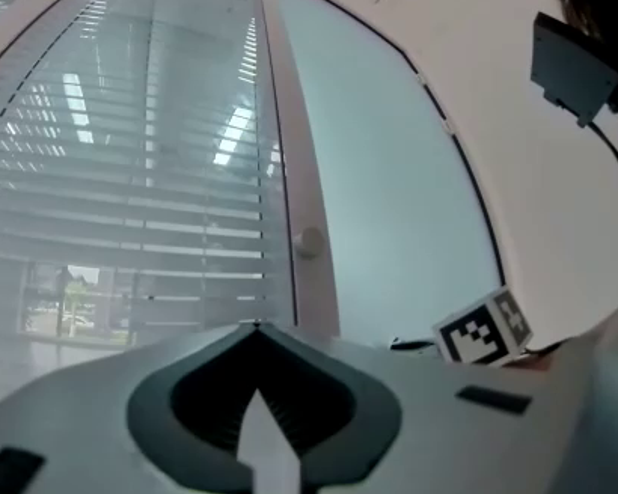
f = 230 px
### Is the spot at pixel (x=219, y=103) located more distant from the camera compared to the spot at pixel (x=168, y=312)?
yes

### How much distance separates the camera from the spot at pixel (x=98, y=163)? I need it in centimeters.
14.9

### The spot at pixel (x=52, y=179) — depth? I need it in centimeters.
11.8

### Judge whether the spot at pixel (x=270, y=36) lies more than 10 cm away from the camera.
yes

